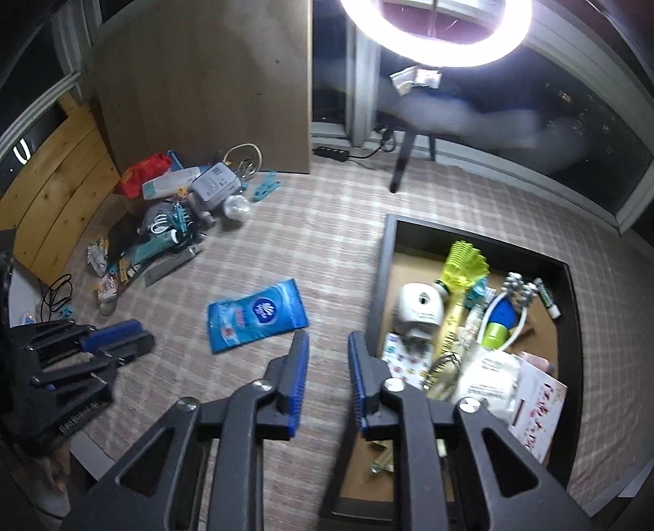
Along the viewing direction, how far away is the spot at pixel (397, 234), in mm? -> 358 millimetres, roughly.
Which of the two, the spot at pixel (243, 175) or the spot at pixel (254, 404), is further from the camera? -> The spot at pixel (243, 175), I'd say.
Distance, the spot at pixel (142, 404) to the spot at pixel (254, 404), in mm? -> 340 millimetres or so.
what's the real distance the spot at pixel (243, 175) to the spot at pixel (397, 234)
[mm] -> Approximately 307 millimetres.
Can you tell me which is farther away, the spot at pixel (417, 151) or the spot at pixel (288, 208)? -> The spot at pixel (417, 151) is the farther one.
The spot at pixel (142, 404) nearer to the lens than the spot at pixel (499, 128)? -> yes
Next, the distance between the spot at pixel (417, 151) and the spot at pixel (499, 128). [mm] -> It's about 215 millimetres.
